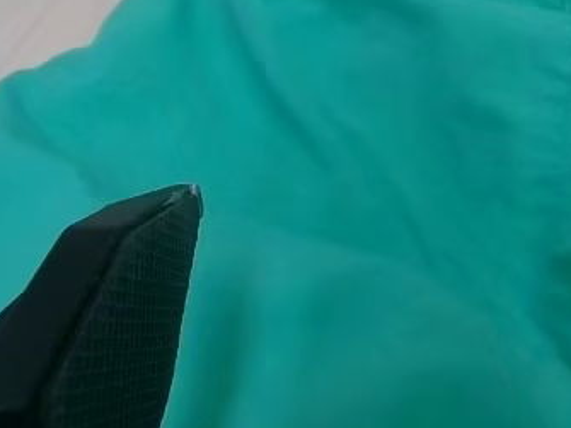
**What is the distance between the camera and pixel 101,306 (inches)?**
Approximately 2.9 in.

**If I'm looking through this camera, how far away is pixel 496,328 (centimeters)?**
Approximately 14.1 cm.

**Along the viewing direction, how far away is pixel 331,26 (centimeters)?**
Approximately 20.5 cm.

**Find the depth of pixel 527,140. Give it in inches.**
Approximately 6.3 in.

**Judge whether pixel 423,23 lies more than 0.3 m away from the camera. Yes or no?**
No.

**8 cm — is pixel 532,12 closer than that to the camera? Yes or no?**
No.

